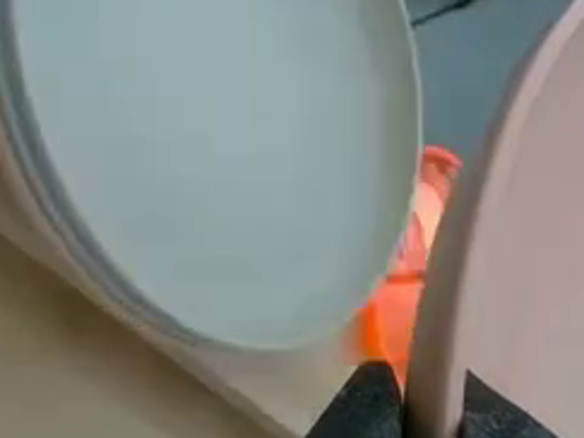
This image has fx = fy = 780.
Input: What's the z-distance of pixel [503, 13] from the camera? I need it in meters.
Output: 3.008 m
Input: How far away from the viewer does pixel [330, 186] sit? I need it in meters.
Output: 0.322 m
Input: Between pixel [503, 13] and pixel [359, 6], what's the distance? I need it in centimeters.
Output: 287.7 cm
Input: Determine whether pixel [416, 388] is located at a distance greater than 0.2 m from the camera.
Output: No
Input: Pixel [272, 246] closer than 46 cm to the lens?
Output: Yes
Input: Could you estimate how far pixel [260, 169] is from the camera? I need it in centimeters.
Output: 29.9 cm
